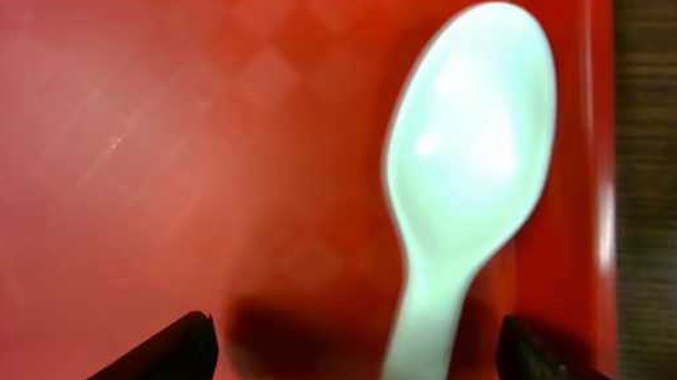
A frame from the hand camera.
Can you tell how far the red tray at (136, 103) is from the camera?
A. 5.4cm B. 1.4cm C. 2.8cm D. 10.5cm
D.
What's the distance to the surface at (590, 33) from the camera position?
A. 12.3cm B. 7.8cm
B.
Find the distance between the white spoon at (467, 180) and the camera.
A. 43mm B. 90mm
B.
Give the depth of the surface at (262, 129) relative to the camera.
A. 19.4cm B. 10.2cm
B.
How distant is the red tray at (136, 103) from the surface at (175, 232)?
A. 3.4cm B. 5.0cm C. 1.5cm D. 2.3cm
A.
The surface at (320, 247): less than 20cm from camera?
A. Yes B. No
A.
